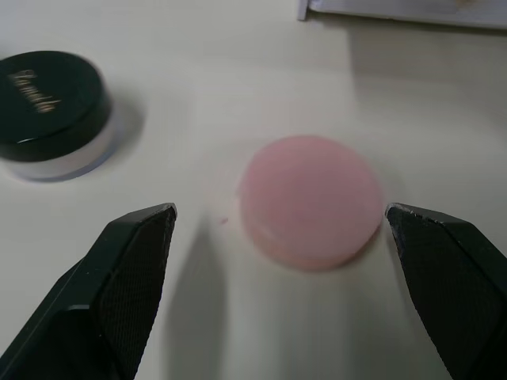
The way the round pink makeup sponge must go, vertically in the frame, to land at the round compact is up.
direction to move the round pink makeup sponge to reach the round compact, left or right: left
